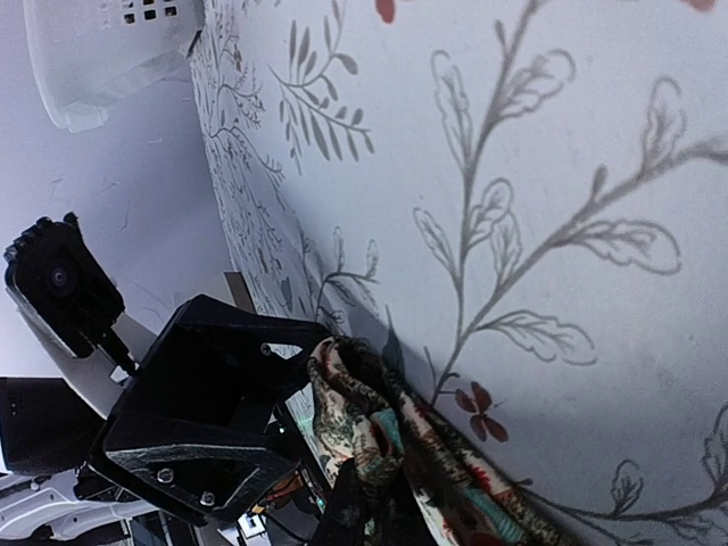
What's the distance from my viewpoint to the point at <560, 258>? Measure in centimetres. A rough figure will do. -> 4
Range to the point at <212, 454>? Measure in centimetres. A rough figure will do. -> 11
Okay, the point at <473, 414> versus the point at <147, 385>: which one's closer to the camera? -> point at <473, 414>
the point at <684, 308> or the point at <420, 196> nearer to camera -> point at <684, 308>
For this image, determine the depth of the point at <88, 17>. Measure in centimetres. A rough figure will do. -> 15
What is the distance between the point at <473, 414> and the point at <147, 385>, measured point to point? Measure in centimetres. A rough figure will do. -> 14
